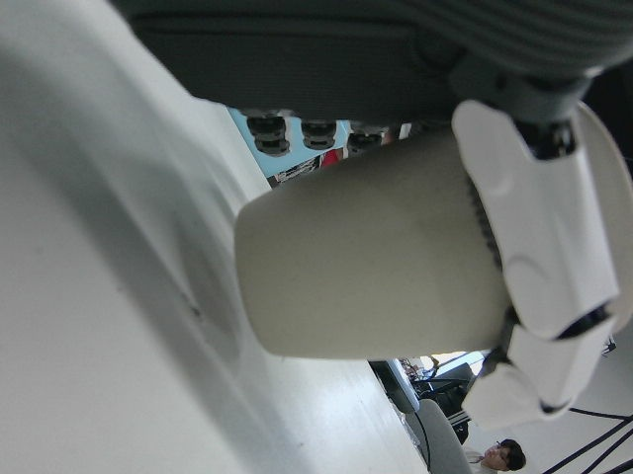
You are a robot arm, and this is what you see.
[request] Find the distance between the cup at (376,261) and the camera. In inches, please. Spell it out.
[reply] Four inches
[request] Is it the case that pixel (40,394) is closer to the camera than pixel (460,271)?
[reply] Yep
[request] is pixel (215,242) behind pixel (53,274) depth-wise
[reply] Yep
[request] How distant is pixel (40,394) from the cup at (376,261)? In inches, please. Spell it out.
[reply] Three inches
[request] Which of pixel (459,109) and pixel (106,230) is the camera farther from?
[reply] Pixel (106,230)
[request] From the camera, how far is pixel (406,152)? In inches, please. Spell it out.
[reply] Four inches
[request] Tell me the distance between pixel (460,271) and pixel (215,242). In inches, please. Spell it out.
[reply] Four inches
